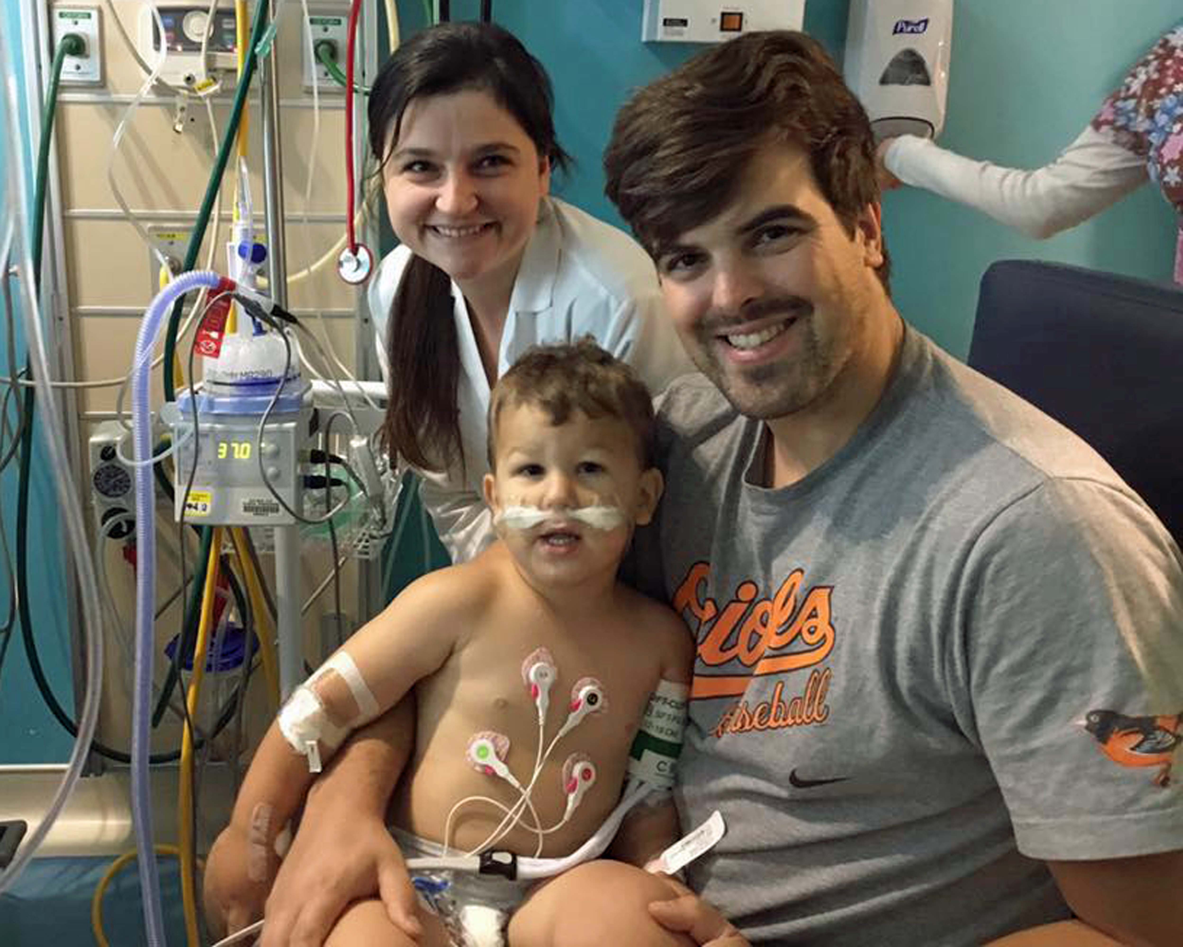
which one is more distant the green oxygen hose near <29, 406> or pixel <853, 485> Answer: The green oxygen hose near <29, 406>.
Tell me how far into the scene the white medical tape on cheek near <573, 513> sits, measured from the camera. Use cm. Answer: 144.9 centimetres.
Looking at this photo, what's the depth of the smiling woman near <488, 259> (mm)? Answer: 1634 millimetres.
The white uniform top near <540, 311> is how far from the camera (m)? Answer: 1.685 metres.
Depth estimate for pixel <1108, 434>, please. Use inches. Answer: 56.2 inches.
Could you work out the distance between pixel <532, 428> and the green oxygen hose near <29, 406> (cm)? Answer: 80.7 centimetres.
